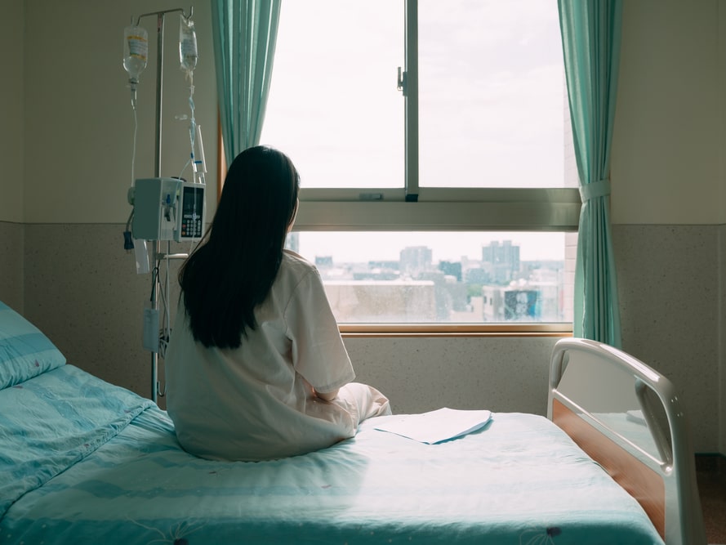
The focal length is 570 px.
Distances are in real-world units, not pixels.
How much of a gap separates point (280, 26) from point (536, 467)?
225cm

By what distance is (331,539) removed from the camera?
1.11 metres

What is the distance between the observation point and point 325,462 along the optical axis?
1417mm

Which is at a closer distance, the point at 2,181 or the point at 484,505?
the point at 484,505

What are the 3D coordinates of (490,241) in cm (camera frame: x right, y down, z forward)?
(62, -15, 275)

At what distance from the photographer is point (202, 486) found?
4.16ft

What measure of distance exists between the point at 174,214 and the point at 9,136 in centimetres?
108

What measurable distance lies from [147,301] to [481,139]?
5.51ft

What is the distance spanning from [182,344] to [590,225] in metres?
1.87

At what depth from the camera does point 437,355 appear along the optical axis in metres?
2.65

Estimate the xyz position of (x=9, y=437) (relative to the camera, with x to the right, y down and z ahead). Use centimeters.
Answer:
(-85, 39, 137)

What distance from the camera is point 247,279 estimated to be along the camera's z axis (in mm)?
1442

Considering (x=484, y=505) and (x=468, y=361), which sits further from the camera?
(x=468, y=361)

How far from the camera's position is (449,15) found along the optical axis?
2693 mm

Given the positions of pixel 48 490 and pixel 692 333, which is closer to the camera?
pixel 48 490

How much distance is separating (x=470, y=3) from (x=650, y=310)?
168 cm

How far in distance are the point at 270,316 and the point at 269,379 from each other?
0.16m

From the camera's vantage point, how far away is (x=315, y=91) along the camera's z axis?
2727 mm

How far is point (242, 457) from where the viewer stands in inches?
57.8

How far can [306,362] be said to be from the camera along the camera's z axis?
1533 millimetres

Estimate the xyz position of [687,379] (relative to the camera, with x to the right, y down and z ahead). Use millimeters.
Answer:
(1509, 498, 2624)
